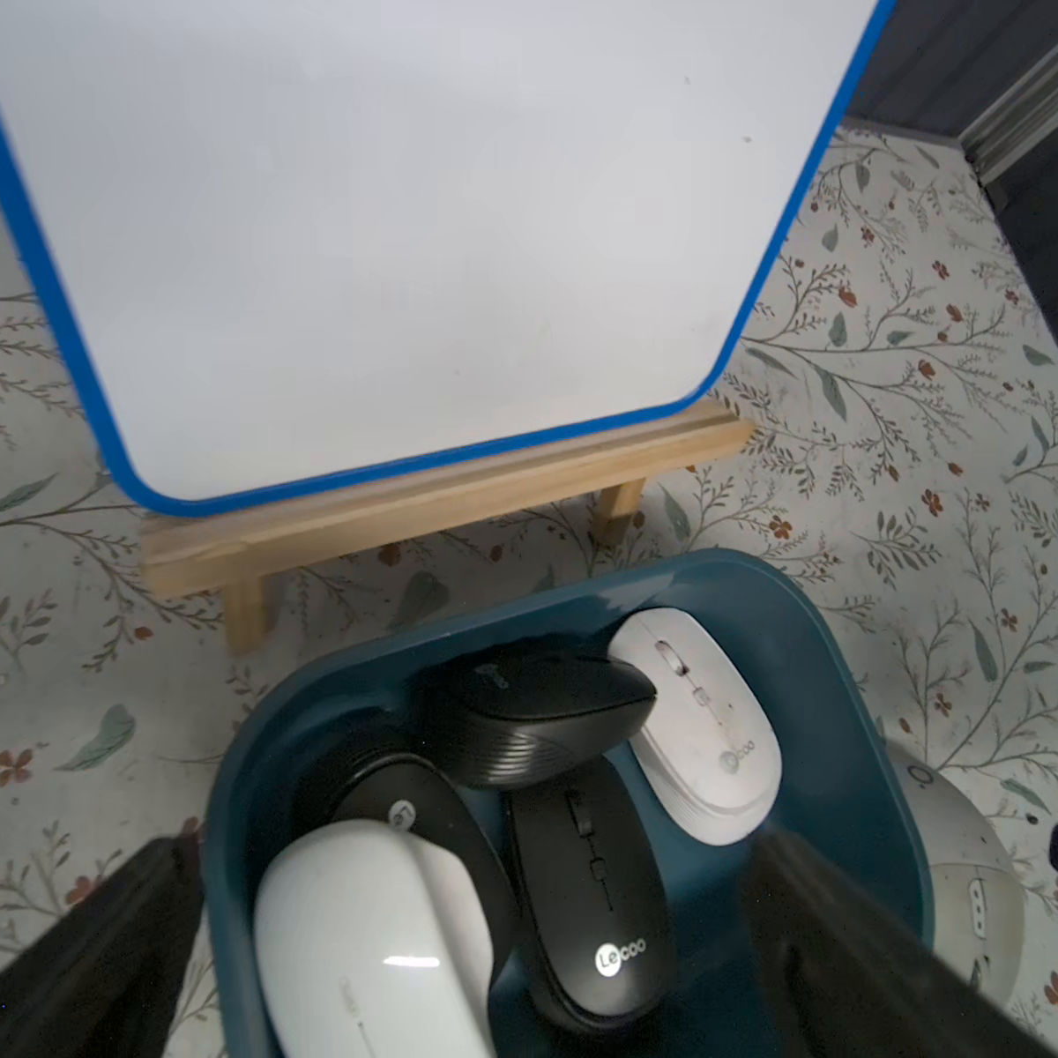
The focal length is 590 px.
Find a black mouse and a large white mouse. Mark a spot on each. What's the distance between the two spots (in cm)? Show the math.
Black mouse: at (591, 908), depth ≈ 22.0 cm
Large white mouse: at (378, 925), depth ≈ 17.6 cm
Difference across the image ≈ 7.6 cm
Depth difference = 22.0 - 17.6 = 4.4 cm
Total distance = sqrt(difference across the image^2 + depth difference^2) = sqrt(7.6^2 + 4.4^2) = 8.8 cm
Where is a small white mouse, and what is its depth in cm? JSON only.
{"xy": [700, 732], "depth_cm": 25.5}
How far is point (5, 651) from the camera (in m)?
0.221
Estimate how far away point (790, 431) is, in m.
0.371
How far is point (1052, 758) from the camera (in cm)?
34.4
